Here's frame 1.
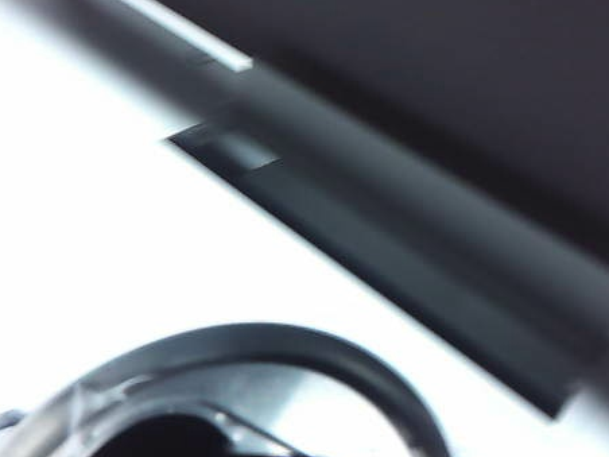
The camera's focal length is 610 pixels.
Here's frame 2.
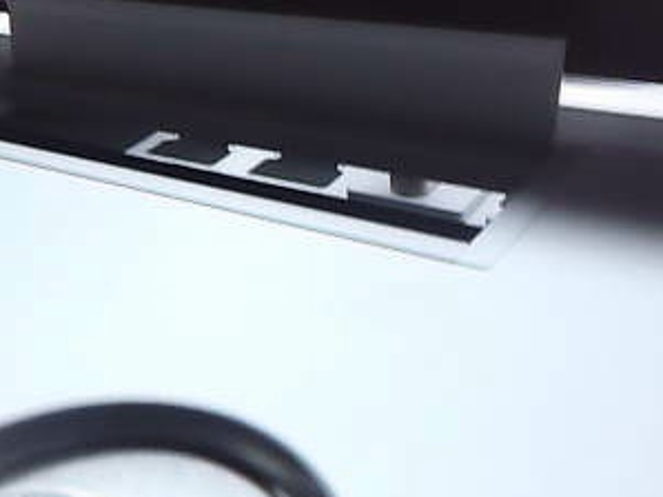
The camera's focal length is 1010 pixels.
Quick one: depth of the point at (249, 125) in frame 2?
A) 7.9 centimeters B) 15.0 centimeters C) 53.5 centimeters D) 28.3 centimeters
C)
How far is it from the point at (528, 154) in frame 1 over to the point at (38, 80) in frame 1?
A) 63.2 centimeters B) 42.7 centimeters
B)
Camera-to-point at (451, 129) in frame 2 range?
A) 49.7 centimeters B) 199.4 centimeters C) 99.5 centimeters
A)
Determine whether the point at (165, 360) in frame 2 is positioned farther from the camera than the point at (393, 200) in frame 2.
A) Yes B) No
B)
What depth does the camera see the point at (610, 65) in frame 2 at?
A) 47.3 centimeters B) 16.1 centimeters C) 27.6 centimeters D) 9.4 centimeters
A)
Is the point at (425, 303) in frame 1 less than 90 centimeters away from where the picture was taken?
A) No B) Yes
B)
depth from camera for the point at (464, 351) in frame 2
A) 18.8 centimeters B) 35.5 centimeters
B)
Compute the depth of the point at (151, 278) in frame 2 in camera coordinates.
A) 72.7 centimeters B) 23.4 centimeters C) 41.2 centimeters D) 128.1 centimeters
C)
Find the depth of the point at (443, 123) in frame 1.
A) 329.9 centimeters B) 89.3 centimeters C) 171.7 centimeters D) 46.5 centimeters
D)
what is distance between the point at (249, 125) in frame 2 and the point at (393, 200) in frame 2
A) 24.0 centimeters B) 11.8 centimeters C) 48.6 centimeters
B)
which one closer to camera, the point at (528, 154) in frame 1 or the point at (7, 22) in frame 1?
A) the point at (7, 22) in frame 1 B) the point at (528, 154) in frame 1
B)
